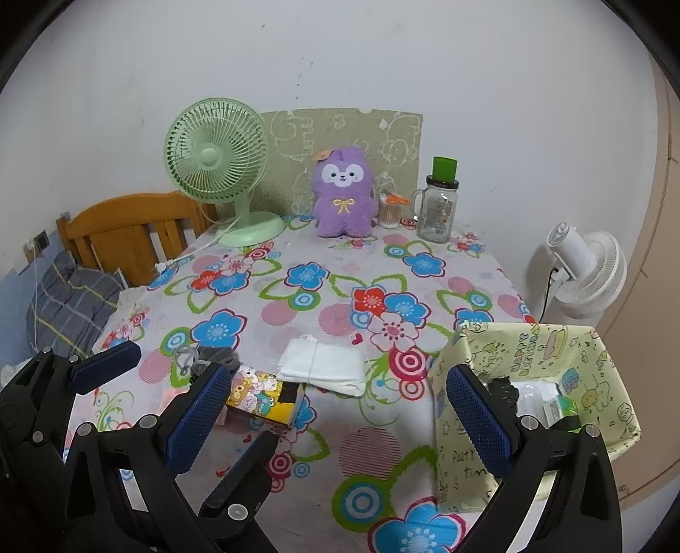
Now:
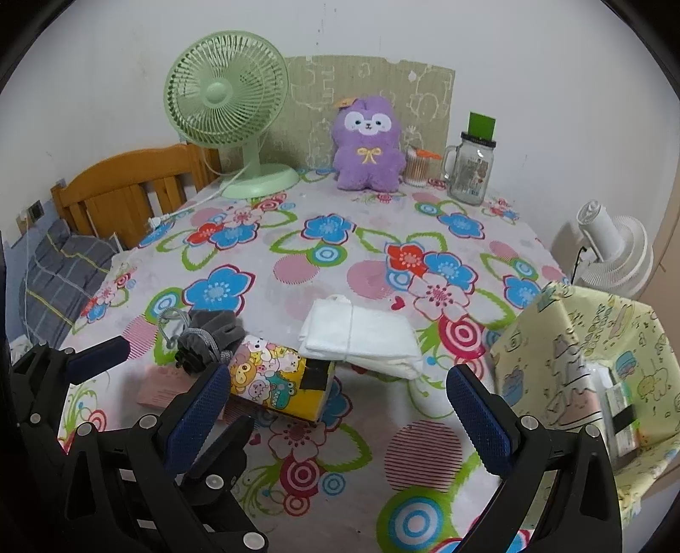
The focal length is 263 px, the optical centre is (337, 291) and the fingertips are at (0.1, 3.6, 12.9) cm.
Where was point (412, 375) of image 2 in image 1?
[358, 393]
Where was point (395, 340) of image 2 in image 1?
[344, 368]
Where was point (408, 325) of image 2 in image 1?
[359, 356]
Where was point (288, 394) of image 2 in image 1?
[269, 405]
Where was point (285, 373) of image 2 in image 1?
[267, 391]
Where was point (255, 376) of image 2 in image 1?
[247, 393]
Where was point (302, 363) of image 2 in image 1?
[280, 385]
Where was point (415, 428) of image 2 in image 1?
[362, 432]
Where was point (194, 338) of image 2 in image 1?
[203, 367]
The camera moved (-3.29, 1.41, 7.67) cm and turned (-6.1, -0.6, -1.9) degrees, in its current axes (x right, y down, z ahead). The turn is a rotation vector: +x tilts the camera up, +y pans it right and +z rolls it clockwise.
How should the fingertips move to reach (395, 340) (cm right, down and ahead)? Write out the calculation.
In image 1: (344, 368)
Lens distortion: small
Without the rotation = (344, 368) rotated by (6.1, 0.6, 1.9) degrees = (345, 339)
Parallax in x = 345 - 395 = -50 px
Pixels from centre = 345 - 337 = 8 px
Depth = (focal length * move right - pixels from centre * move ahead) / parallax = (263 * (-3.29) - 8 * 7.67) / (-50) = (-865.27 - 61.36) / (-50) = -926.63 / (-50) = 18.5 cm
Right of the camera: about 4.2 cm
Down from the camera: about 3.6 cm
Offset = (right, down, depth) - fingertips = (4.2, 3.6, 18.5) - (0.1, 3.6, 12.9) = (4.1, 0.0, 5.6) cm
Between the fingers? no
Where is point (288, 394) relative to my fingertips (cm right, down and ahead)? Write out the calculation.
In image 1: (269, 405)
Lens distortion: too large to triangulate
Depth by eye: about 16.3 cm
Right of the camera: about -3.3 cm
Down from the camera: about 6.8 cm
Offset = (right, down, depth) - fingertips = (-3.3, 6.8, 16.3) - (0.1, 3.6, 12.9) = (-3.4, 3.2, 3.4) cm
Between the fingers? no
